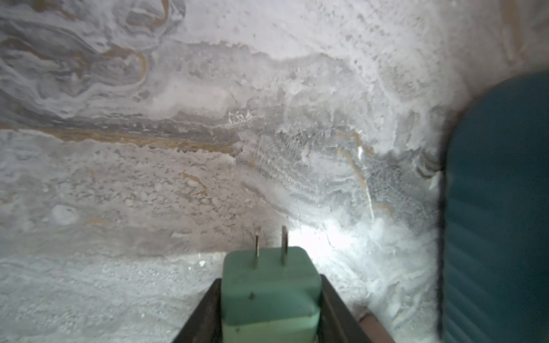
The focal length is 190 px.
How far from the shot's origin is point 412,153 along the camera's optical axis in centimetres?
12.1

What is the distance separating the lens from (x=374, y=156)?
116 millimetres

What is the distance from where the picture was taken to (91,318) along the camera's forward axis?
10.8 cm

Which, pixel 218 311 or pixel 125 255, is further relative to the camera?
pixel 125 255

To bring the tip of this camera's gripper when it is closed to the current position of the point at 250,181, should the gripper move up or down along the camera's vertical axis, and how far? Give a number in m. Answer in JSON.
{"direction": "up", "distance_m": 0.047}

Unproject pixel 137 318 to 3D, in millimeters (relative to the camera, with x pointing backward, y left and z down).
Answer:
(-113, 78, 80)

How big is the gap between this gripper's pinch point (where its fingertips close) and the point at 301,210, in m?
0.041

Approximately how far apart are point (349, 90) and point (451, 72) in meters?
0.065

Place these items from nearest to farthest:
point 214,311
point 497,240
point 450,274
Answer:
point 214,311 → point 497,240 → point 450,274

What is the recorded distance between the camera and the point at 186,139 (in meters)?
0.095

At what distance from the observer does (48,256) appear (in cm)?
9.6

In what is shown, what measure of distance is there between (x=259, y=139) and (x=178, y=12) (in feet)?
0.202

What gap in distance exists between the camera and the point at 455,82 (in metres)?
0.114

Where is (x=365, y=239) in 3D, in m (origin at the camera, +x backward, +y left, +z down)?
(-0.129, -0.064, 0.041)

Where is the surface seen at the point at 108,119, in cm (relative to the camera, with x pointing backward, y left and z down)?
(-8.7, 7.3, -2.3)

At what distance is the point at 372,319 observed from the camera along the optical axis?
14.2 centimetres

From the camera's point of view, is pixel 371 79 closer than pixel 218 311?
No

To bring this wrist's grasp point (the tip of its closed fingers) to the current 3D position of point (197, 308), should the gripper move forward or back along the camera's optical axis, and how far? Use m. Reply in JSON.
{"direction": "back", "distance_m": 0.022}

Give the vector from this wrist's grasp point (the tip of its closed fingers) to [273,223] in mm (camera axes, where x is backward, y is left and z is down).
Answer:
(-19, -2, -23)

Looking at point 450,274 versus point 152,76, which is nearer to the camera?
point 152,76

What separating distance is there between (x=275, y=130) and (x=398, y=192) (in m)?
0.090

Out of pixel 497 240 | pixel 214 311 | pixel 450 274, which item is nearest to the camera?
pixel 214 311

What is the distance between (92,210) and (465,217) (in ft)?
0.676

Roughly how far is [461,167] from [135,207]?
18.2 centimetres

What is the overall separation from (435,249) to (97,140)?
0.725ft

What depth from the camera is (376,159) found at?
0.117 m

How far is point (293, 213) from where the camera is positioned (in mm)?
115
